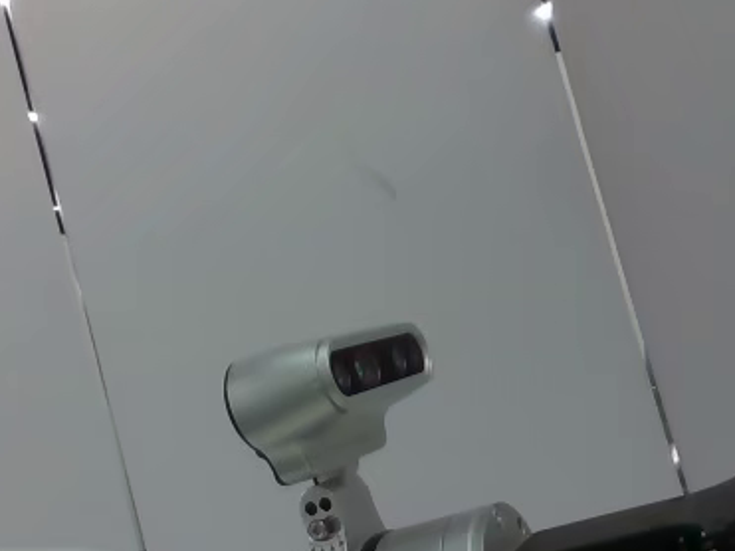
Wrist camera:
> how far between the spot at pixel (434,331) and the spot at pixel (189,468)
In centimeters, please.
roughly 21.1 cm
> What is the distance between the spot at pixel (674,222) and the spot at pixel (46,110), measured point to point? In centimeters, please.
roughly 45.9 cm
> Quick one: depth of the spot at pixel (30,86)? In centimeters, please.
roughly 86.2 cm
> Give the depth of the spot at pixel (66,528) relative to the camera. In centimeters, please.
roughly 81.5 cm
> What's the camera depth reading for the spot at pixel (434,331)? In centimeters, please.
roughly 90.7 cm
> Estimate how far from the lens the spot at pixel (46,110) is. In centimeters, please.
roughly 86.2 cm
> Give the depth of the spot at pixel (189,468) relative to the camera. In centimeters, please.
roughly 84.5 cm
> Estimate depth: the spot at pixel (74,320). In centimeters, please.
roughly 84.1 cm
